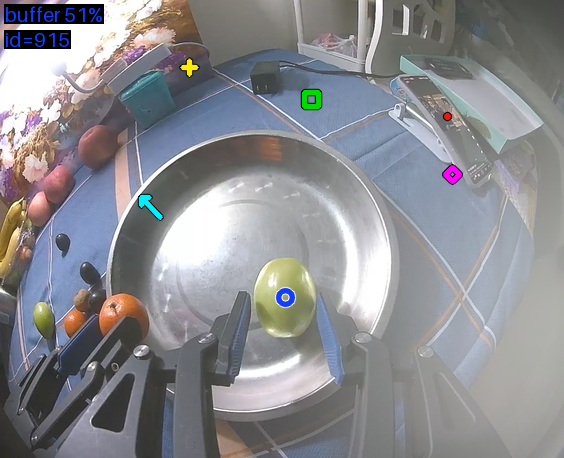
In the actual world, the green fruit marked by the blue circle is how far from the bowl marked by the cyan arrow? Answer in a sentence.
The direct distance between the green fruit marked by the blue circle and the bowl marked by the cyan arrow works out to 16.4 centimetres.
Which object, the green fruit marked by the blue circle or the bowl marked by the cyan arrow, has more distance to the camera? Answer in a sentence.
Comparing the bowl marked by the cyan arrow and the green fruit marked by the blue circle, the more distant object is the bowl.
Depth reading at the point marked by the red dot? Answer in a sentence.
The point marked by the red dot has a depth from the camera of 17.0 centimetres.
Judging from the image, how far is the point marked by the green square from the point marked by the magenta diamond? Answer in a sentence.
A string stretched from the point marked by the green square to the point marked by the magenta diamond would measure 21.1 centimetres.
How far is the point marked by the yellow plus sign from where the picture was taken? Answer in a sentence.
By my estimate, the point marked by the yellow plus sign is 29.0 centimetres from the camera.
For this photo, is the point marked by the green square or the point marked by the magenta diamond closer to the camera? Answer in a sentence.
Checking the point marked by the green square against the point marked by the magenta diamond, the one with less depth is the point marked by the magenta diamond.
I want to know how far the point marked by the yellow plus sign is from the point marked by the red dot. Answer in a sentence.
In the real scene, the point marked by the yellow plus sign and the point marked by the red dot are separated by 44.1 centimetres, point to point.
